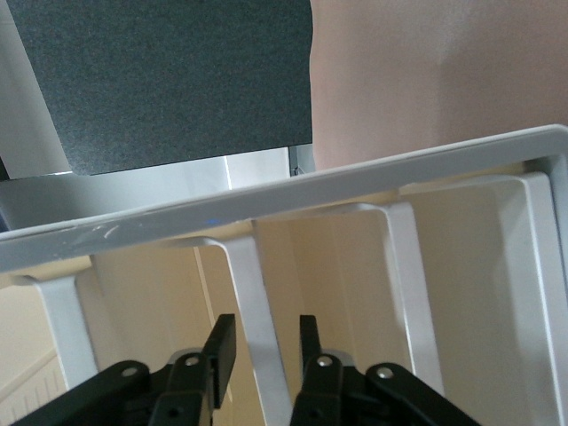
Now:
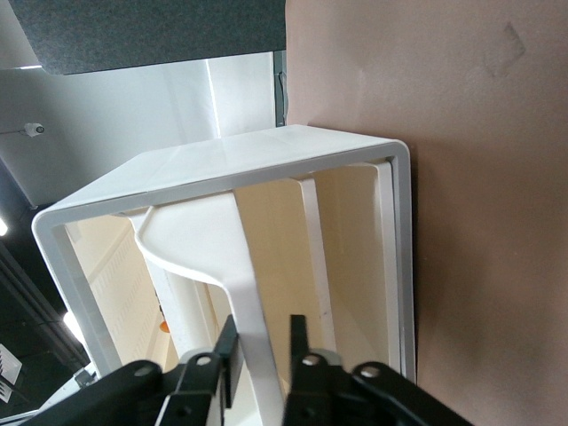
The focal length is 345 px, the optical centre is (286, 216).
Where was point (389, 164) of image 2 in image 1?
[543, 175]
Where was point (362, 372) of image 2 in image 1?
on the gripper
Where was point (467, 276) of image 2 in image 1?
out of view
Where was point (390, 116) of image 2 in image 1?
[508, 115]
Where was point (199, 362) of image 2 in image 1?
on the gripper
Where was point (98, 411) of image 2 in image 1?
on the gripper
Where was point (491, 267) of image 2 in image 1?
out of view
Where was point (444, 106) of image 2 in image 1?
out of view
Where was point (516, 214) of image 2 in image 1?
out of view
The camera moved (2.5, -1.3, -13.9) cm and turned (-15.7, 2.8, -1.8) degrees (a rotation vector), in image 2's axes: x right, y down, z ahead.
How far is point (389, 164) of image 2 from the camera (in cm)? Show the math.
Match in image 1: (543, 175)
Lens distortion: small
Without the rotation = (543, 175) rotated by (15.7, -2.8, 1.8) degrees = (537, 85)
Shift in x = 537 - 389 = 148 px
Pixels from centre = 537 - 286 = 251 px
Depth = (focal length * move right - pixels from centre * move ahead) / shift = (345 * 2.5 - 251 * (-13.9)) / 148 = (862.5 - (-3488.9)) / 148 = 4351.4 / 148 = 29.4 cm
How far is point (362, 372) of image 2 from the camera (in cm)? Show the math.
Match in image 1: it moves with the camera, so can't triangulate
Depth: about 11.0 cm
